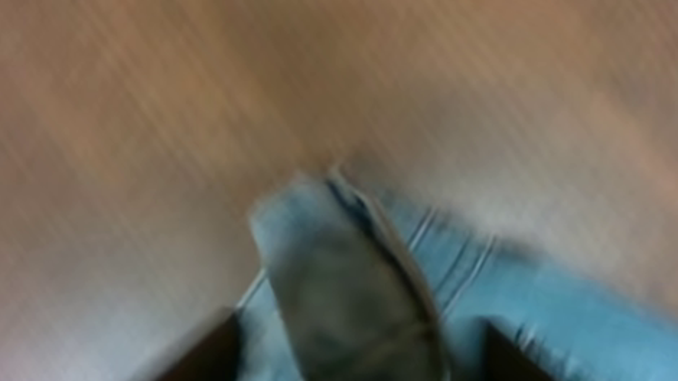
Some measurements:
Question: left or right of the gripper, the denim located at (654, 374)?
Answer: right

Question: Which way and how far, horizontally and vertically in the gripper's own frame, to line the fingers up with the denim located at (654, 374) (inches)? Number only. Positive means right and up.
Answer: (4.8, -3.6)

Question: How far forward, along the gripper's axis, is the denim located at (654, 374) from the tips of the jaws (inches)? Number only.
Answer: 2.6

